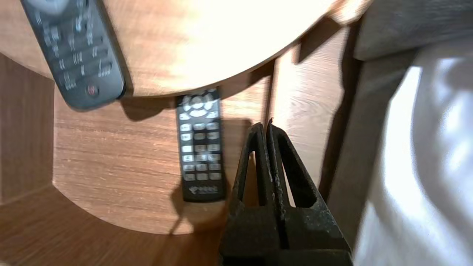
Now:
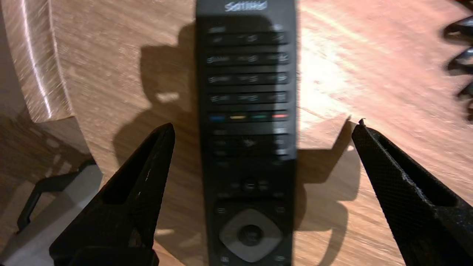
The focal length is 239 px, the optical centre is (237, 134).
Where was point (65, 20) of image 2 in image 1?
out of view
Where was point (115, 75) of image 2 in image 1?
out of view
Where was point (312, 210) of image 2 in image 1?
out of view
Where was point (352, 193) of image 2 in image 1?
out of view
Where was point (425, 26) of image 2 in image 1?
out of view
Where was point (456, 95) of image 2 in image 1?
out of view
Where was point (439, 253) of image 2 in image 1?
on the gripper
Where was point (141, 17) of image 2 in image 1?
out of view
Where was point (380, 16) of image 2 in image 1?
out of view
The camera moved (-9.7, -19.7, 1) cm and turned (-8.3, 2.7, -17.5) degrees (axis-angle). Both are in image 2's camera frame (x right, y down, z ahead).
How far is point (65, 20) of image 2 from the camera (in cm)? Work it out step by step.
In image 1: out of view, so can't triangulate
Estimated depth: about 11.9 cm
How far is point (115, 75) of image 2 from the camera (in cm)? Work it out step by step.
In image 1: out of view, so can't triangulate
Estimated depth: about 12.4 cm
